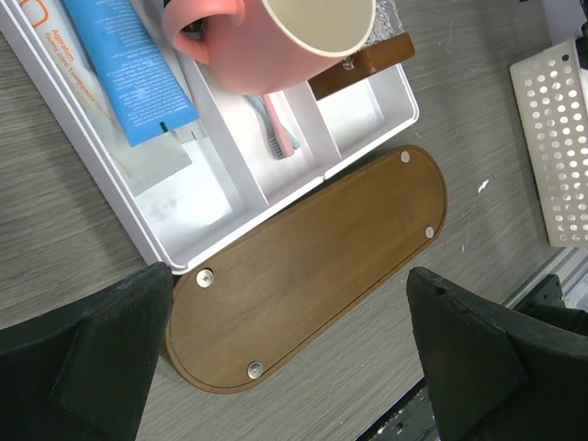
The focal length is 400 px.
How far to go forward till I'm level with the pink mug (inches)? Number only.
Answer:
4.8
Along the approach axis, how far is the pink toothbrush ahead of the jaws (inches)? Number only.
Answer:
6.3
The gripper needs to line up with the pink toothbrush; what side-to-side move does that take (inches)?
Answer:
left 0.3
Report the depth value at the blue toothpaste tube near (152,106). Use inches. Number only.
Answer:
9.0
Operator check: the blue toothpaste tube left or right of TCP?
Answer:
left
